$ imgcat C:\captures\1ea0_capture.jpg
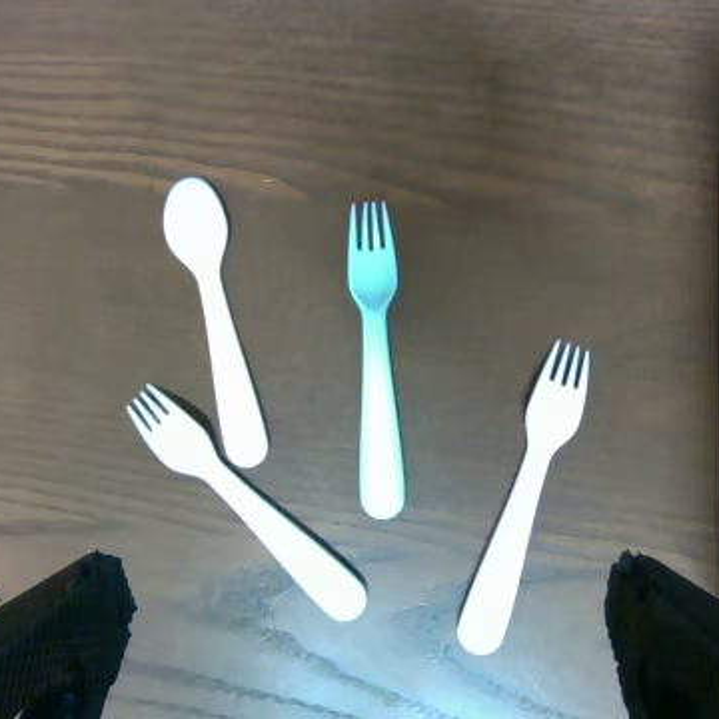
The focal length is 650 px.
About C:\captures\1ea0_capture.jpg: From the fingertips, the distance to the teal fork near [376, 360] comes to 10 inches.
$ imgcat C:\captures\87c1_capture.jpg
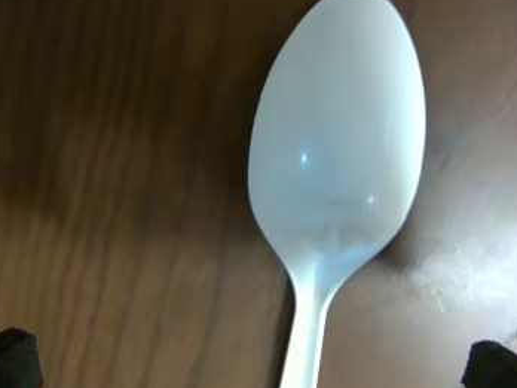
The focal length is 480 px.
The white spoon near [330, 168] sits 4 inches from the camera.
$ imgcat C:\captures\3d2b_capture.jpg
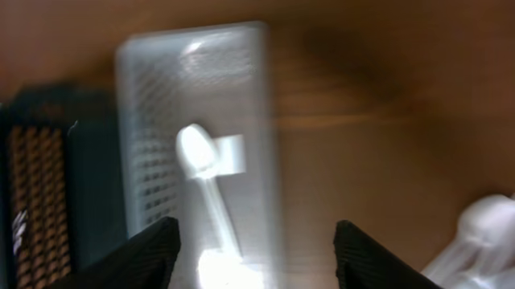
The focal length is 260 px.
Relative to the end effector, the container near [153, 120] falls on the left.
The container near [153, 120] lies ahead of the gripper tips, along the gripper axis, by 7 inches.
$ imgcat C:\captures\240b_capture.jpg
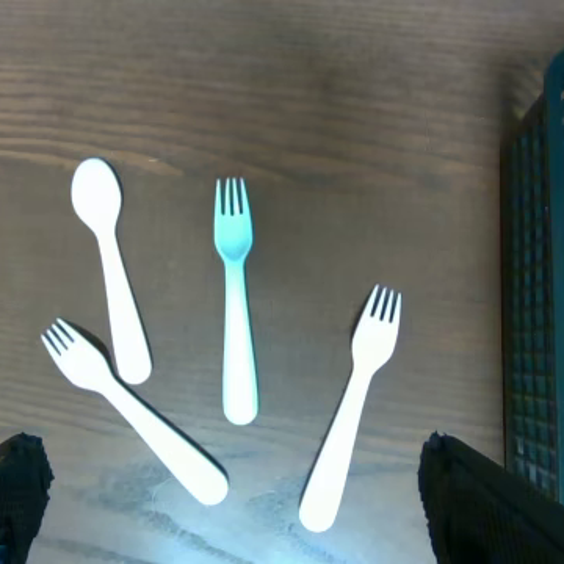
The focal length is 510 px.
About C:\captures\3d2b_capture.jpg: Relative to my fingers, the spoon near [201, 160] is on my left.
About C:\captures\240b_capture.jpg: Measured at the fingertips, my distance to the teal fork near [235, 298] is 10 inches.
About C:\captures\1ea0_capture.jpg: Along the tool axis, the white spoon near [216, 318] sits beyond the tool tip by 10 inches.
